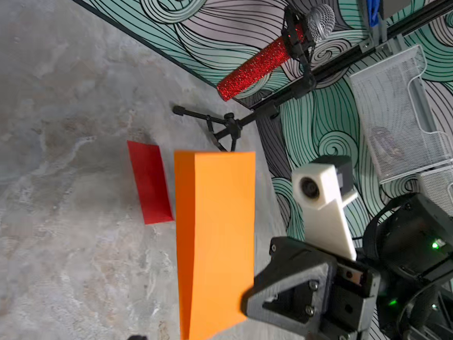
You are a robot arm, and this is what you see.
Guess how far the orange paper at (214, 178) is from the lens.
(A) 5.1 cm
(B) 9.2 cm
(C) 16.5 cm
(C)
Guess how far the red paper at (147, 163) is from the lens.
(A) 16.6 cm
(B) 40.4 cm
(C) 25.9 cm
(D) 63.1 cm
(B)
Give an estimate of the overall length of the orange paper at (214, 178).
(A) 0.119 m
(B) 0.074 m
(A)
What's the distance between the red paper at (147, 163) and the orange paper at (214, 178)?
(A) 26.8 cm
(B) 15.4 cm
(A)
